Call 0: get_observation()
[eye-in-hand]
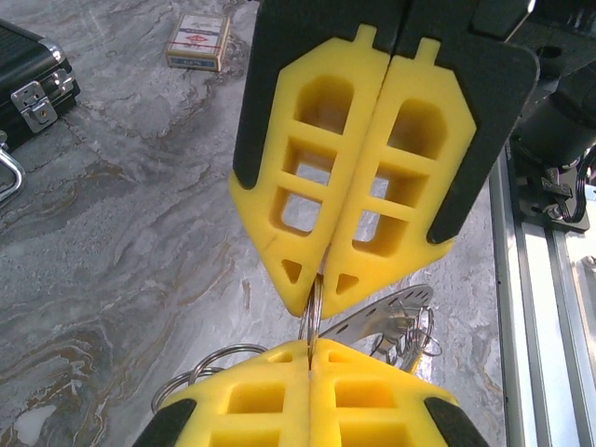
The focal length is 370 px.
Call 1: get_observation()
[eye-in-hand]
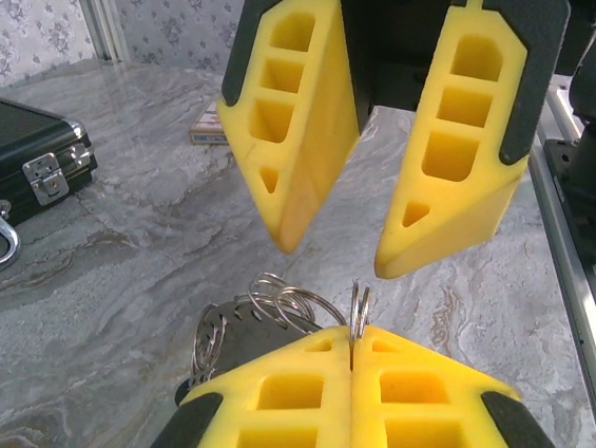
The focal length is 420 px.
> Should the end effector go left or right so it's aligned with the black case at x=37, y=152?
left
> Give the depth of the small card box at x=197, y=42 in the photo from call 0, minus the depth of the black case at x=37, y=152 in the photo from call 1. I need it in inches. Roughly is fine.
3
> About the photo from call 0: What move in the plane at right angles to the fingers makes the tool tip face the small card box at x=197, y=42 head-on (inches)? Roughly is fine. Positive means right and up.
-5, +3
